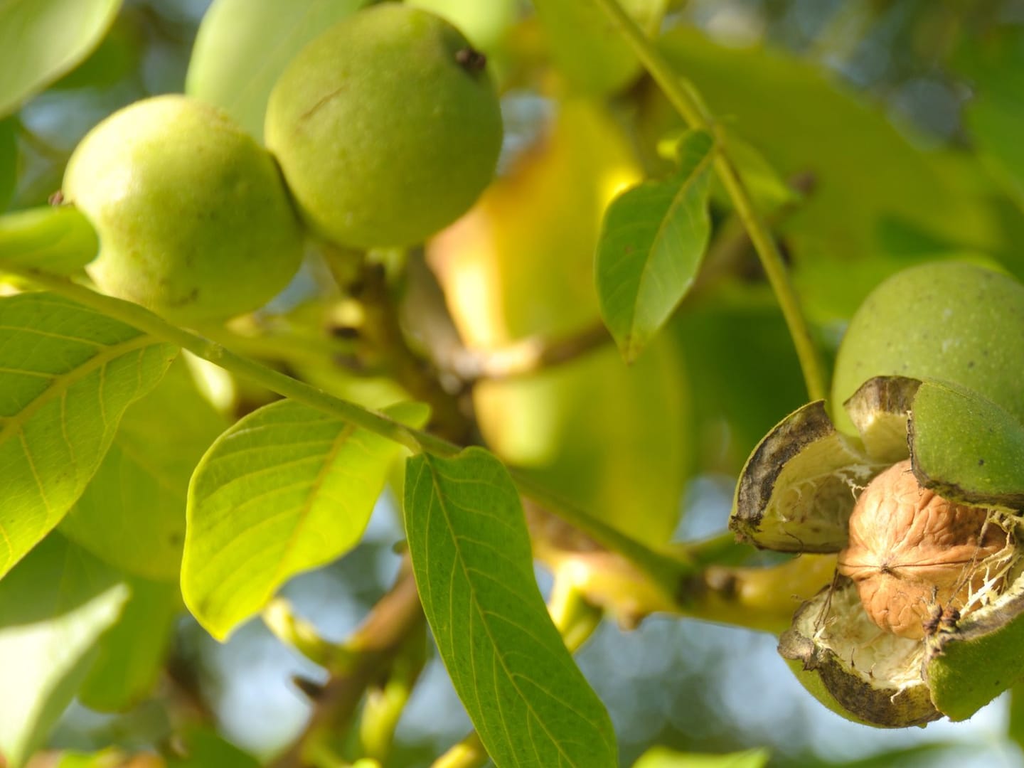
The camera sees the cluster of walnuts located at column 1013, row 532 at a depth of 35 cm.
The z-distance from the camera to the green walnut located at column 911, row 548 is 35 cm.
Relative to the camera, the spot at column 129, row 640 is deeper than the wrinkled walnut shell located at column 915, row 552 by 17 cm.
The segment joining the leaf stem located at column 351, row 412 and the green walnut located at column 911, row 548 has a length of 11 cm.
From where the picture was taken, the leaf stem located at column 351, row 412 is about 37 cm away.
